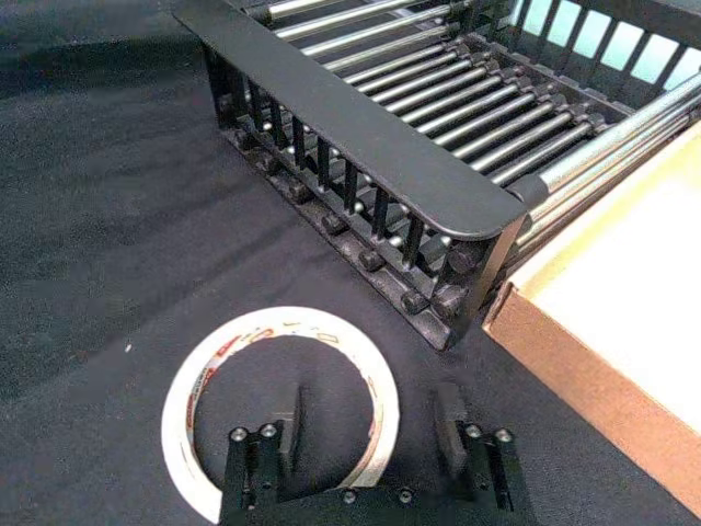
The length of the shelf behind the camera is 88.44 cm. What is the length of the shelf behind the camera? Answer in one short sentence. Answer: The shelf behind the camera is 88.44 cm long.
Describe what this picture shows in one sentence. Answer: A black rack with shiny metal rods, a roll of white tape and part of a brown box sit on a dark cloth, with a black gripper at the bottom edge.
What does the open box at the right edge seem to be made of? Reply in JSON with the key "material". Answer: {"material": "cardboard"}
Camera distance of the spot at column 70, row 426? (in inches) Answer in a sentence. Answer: The spot at column 70, row 426 sits about 6.8 in away.
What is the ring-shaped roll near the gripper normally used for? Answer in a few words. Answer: Sticking or sealing things
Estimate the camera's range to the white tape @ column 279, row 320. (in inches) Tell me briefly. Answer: Roughly 7.8 in.
